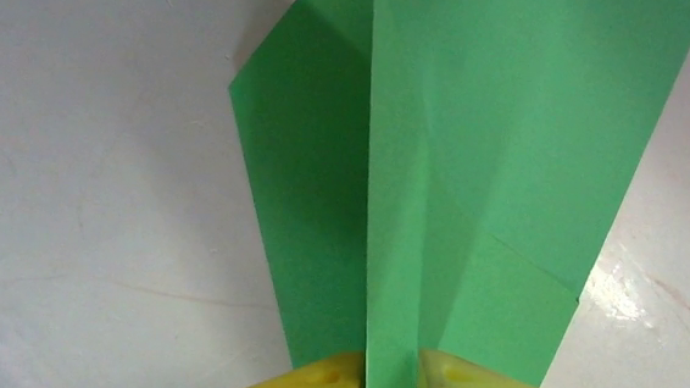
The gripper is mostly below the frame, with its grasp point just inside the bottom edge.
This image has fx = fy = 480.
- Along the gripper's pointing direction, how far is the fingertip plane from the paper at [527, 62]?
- Measured along the approach axis, the fingertips are short of the paper at [527, 62] by 2.4 in.
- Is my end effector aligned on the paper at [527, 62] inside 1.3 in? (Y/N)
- N.
